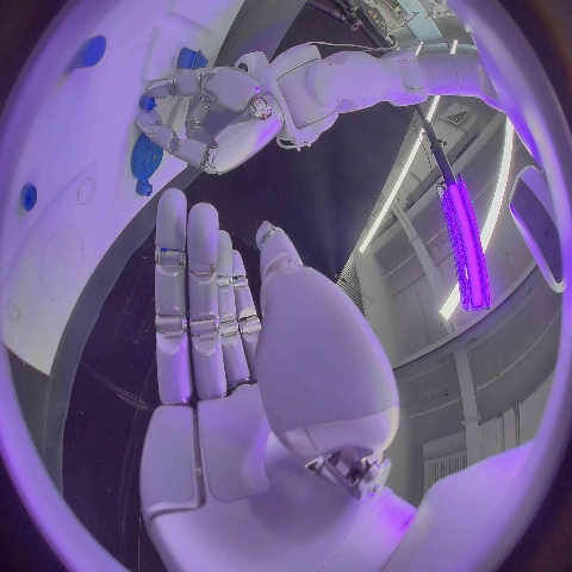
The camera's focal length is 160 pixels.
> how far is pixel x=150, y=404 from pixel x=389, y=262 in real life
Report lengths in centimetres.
351.6 cm
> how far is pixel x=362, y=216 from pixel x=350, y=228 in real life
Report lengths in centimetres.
11.5 cm
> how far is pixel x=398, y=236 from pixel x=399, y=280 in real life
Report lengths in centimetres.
70.7 cm
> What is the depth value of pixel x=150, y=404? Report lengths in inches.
19.1 in
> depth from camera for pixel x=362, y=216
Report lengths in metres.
1.026 m
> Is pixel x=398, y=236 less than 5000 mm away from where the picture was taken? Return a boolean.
true
